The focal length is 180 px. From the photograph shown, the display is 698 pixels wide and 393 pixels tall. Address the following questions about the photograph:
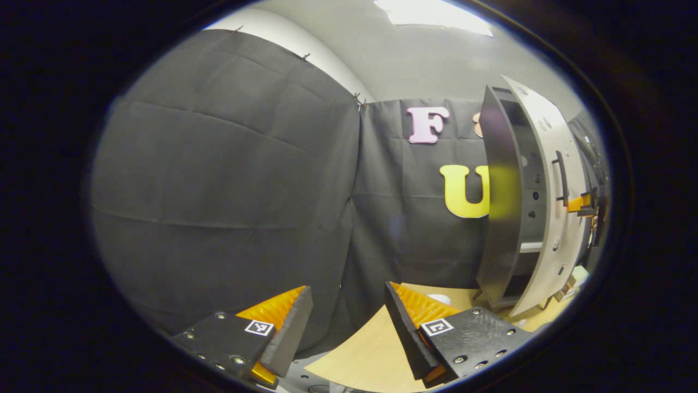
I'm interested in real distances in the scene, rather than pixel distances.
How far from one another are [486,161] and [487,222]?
398mm

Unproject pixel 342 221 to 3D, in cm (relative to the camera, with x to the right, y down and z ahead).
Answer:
(-3.5, 15.3, 101.9)

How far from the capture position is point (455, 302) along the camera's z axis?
1.853 feet

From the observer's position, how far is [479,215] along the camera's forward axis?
2.395 feet

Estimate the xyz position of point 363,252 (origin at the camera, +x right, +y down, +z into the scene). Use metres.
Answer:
(0.094, 0.374, 1.026)

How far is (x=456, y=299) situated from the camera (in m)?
0.591

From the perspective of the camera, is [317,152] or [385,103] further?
[385,103]

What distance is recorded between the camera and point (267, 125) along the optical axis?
0.604 m

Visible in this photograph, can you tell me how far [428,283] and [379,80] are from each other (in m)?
2.911

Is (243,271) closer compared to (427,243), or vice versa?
(243,271)

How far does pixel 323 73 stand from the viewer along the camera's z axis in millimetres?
871

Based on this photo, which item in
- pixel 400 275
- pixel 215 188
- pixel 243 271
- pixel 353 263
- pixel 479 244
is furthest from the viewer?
pixel 353 263

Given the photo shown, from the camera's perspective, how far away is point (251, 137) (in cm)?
55.0

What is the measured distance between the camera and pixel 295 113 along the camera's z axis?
2.381 feet

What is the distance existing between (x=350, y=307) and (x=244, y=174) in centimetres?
118.1

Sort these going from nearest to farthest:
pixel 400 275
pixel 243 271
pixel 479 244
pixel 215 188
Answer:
pixel 215 188 < pixel 243 271 < pixel 479 244 < pixel 400 275

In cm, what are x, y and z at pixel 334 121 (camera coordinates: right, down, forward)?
(-8.4, -54.4, 97.9)

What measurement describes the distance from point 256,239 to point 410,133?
1.110 metres

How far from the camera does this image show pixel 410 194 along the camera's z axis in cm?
96.8

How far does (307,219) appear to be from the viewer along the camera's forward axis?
801mm

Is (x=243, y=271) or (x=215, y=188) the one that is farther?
(x=243, y=271)

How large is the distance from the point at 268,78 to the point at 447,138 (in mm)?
1081

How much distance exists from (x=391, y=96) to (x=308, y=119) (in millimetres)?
2447
